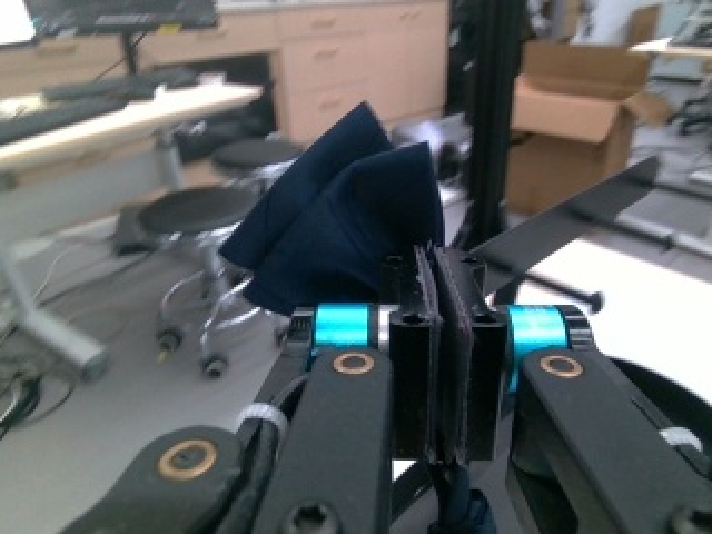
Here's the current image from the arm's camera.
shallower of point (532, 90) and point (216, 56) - point (532, 90)
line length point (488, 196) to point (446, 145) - 0.97 meters
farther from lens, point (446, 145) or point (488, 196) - point (446, 145)
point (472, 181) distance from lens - 1.35 meters
